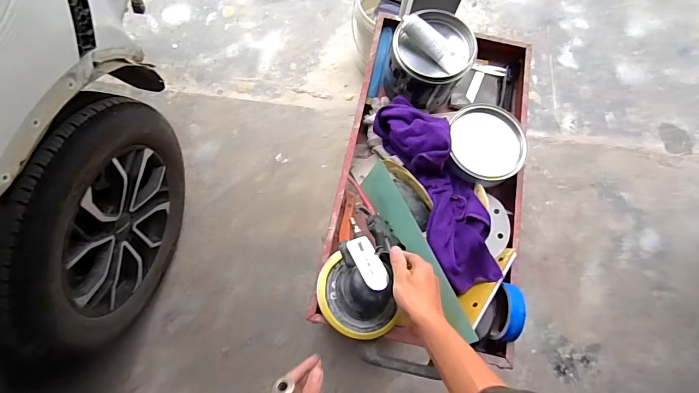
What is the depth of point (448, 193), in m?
0.626
